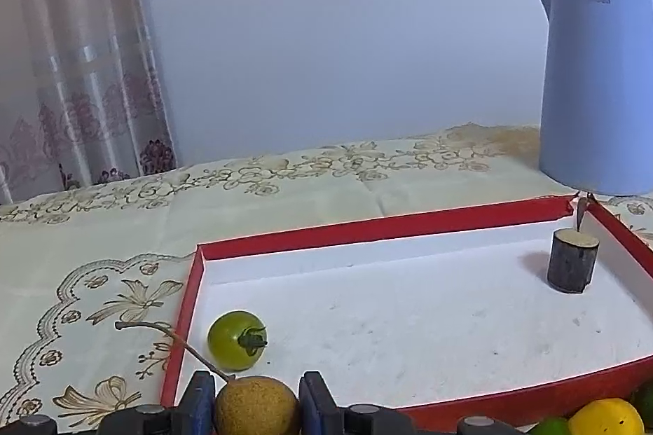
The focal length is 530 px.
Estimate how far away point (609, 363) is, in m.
0.254
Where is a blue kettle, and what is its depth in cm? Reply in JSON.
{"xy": [609, 120], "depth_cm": 42.1}
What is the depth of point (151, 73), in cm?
131.1
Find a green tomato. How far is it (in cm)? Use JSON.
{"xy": [235, 337], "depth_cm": 29.2}
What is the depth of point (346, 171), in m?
0.574
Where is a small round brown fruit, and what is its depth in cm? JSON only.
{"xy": [254, 410], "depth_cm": 12.5}
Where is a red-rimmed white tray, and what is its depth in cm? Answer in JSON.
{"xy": [429, 316], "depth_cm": 32.4}
